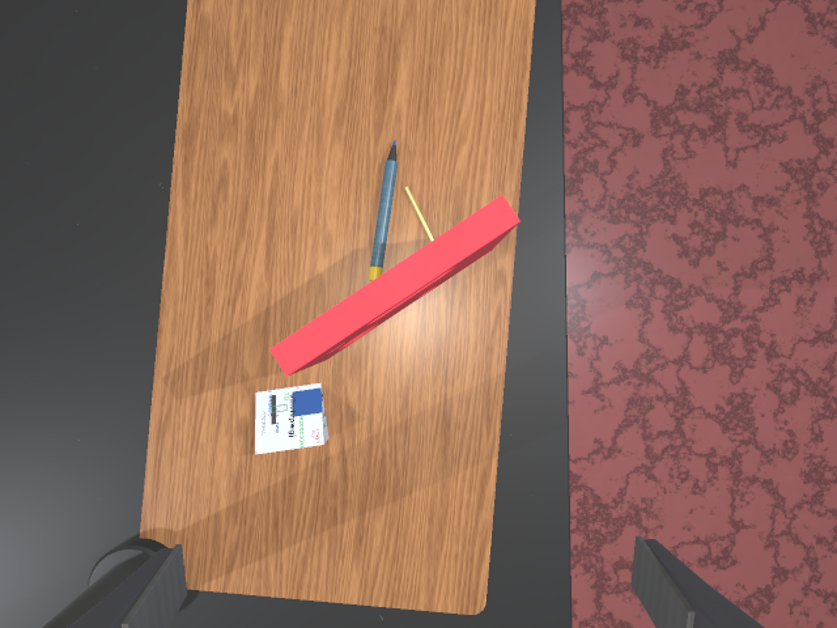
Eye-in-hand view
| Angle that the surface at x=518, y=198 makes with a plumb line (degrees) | 86° |
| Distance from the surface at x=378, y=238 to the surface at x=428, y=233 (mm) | 52 millimeters |
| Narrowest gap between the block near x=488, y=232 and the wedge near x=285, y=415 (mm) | 25 millimeters |
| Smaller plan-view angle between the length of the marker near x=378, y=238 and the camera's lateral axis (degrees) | 82° |
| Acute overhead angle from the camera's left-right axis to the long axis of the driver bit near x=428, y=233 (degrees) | 64° |
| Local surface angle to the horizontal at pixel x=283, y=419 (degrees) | 25° |
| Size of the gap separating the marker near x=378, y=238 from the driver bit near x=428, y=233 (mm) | 10 millimeters |
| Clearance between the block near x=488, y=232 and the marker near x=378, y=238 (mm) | 13 millimeters |
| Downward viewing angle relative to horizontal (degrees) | 89° |
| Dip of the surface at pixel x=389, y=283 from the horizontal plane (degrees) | 0° |
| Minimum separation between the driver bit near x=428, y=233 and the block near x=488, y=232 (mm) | 13 millimeters |
